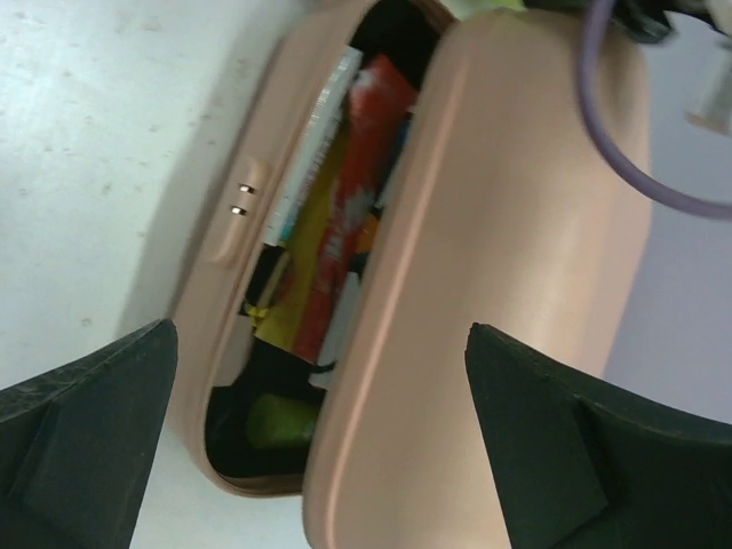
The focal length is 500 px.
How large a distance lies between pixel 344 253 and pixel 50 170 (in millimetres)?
232

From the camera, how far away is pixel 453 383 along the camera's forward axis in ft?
0.94

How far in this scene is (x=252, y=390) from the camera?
449 millimetres

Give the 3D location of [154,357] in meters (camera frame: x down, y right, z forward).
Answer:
(0.022, -0.055, 0.126)

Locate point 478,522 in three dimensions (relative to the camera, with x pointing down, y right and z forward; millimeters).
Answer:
(146, 66, 296)

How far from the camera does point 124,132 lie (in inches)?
13.69

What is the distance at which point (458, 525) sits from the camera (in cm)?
29.4

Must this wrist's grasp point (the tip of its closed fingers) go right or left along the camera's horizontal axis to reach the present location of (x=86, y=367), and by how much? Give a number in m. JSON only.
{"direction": "left", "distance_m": 0.045}

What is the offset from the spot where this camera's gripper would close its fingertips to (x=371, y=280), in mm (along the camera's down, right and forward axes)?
(-14, 17, 153)

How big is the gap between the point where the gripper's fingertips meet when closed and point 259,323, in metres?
0.31

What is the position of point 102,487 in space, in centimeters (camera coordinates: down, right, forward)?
(4.3, -5.3, 9.6)

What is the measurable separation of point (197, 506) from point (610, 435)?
0.50 m

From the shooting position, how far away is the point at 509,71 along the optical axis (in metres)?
0.30

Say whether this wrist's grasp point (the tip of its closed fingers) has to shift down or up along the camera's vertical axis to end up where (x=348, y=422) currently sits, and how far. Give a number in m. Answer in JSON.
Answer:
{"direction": "down", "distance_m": 0.071}

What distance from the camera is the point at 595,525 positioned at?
0.267 feet

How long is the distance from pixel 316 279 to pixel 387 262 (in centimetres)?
15.3

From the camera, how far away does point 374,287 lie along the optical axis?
29.9 cm

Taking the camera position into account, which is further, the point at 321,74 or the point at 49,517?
the point at 321,74

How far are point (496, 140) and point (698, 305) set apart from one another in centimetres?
44.8

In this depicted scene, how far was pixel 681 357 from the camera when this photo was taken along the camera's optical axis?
1.960 ft

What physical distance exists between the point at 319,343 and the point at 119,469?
13.18 inches

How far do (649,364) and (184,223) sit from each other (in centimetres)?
55.4

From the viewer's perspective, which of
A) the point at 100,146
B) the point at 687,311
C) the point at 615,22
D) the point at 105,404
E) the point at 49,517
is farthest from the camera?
the point at 687,311

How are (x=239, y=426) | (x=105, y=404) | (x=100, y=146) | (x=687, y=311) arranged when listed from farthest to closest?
(x=687, y=311) > (x=239, y=426) > (x=100, y=146) > (x=105, y=404)

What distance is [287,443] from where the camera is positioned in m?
0.44

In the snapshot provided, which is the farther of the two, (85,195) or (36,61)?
(85,195)

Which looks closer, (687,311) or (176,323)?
(176,323)
